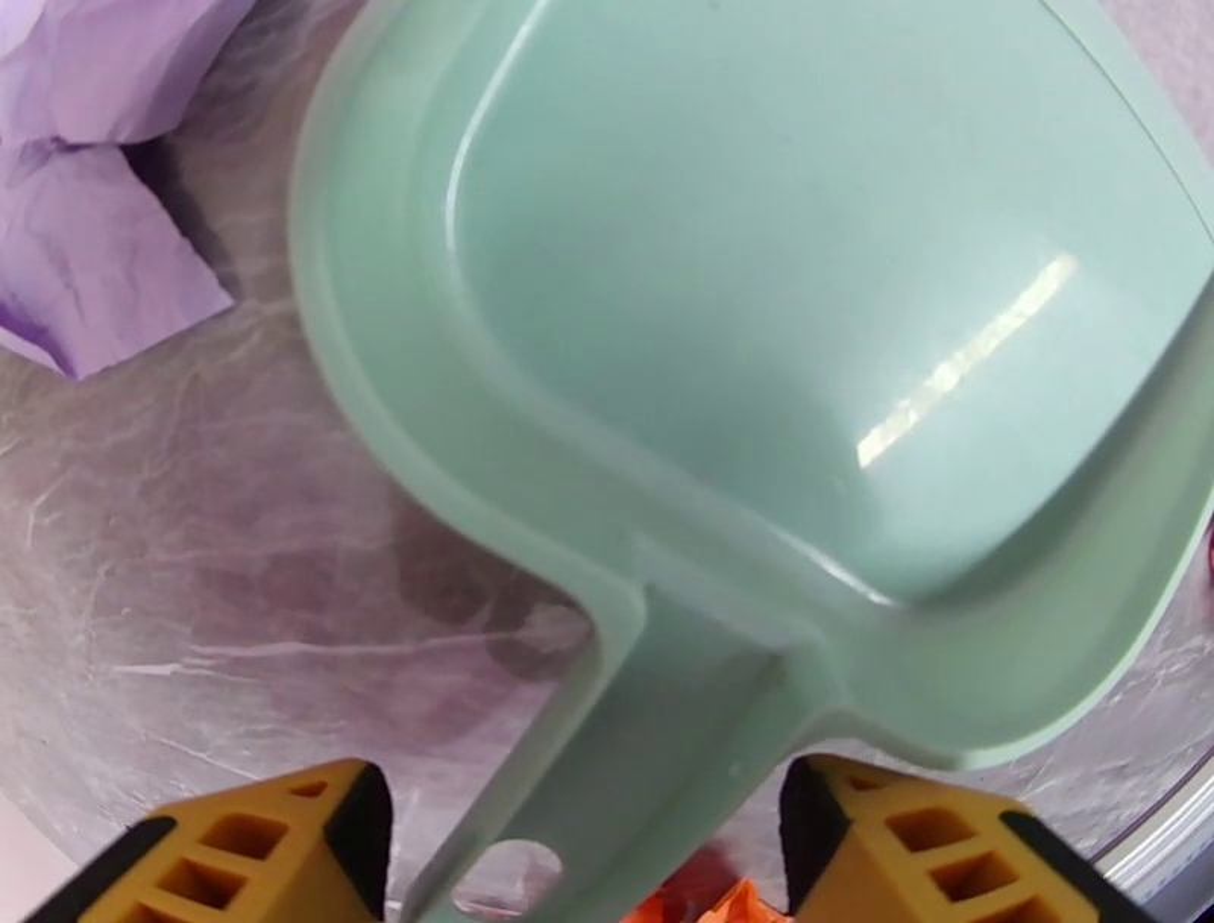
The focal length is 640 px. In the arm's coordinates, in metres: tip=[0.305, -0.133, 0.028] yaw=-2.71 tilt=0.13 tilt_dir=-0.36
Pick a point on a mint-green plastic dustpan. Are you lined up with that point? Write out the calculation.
Mint-green plastic dustpan: pixel (782, 322)
Where the gripper would land: (607, 789)
Offset right in the image ~ 0.023 m
Offset up in the image ~ 0.067 m
Image right, in the arm's axes = (cos(yaw), sin(yaw)) = (cos(-2.71), sin(-2.71)) = (-0.908, -0.418)
Image up, in the arm's axes = (-sin(yaw), cos(yaw)) = (0.418, -0.908)
Move = offset right * image right + offset up * image up = 0.023 * (-0.908, -0.418) + 0.067 * (0.418, -0.908) = (0.007, -0.070) m
Goal = tip + move = (0.305, -0.133) + (0.007, -0.070) = (0.312, -0.203) m
Distance to move = sqrt(0.007**2 + (-0.070)**2) = 0.070 m
Lined up (within 0.02 m)? 0.070 >= 0.02, so no
